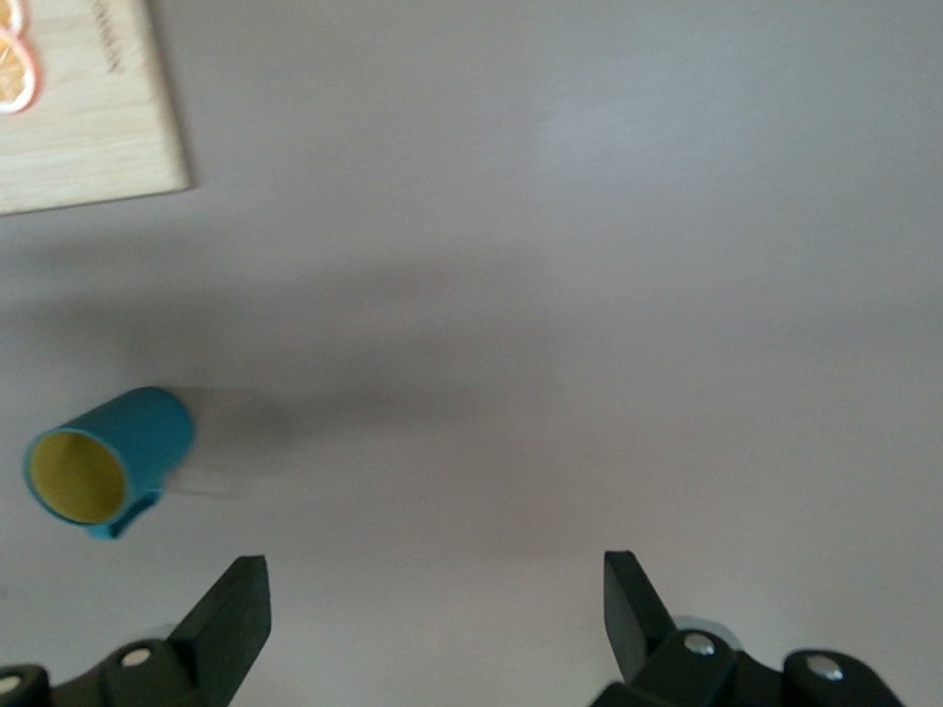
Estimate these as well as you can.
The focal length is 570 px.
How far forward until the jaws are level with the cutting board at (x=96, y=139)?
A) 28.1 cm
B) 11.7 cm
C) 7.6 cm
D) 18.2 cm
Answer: A
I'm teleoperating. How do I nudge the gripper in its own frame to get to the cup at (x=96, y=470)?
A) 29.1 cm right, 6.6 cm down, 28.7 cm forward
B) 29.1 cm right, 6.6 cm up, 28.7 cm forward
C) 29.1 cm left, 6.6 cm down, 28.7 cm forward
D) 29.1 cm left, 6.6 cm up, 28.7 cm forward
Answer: C
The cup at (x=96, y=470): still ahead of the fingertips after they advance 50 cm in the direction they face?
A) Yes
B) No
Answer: B
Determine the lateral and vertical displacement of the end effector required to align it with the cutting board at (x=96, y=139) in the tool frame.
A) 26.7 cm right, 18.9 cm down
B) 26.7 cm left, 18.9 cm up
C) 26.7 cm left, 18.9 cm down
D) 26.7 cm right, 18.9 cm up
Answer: B
